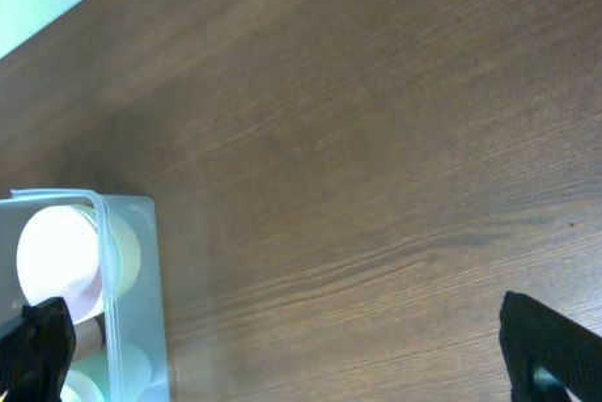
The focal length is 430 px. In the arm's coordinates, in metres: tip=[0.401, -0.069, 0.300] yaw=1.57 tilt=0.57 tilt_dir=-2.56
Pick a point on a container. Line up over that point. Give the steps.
Container: at (127, 369)
Where the gripper would land: (390, 217)
Offset right in the picture ≈ -0.237 m
Offset up in the picture ≈ -0.149 m
Picture right, in the arm's axes = (cos(yaw), sin(yaw)) = (cos(1.57), sin(1.57)) = (0.001, 1.000)
Picture up, in the arm's axes = (-sin(yaw), cos(yaw)) = (-1.000, 0.001)
Move = offset right * picture right + offset up * picture up = -0.237 * (0.001, 1.000) + (-0.149) * (-1.000, 0.001) = (0.149, -0.237) m
Target = tip + move = (0.401, -0.069) + (0.149, -0.237) = (0.550, -0.306) m
Length of the move = sqrt(0.149^2 + (-0.237)^2) = 0.280 m
Lined up to begin with (within 0.02 m)? 0.280 >= 0.02, so no
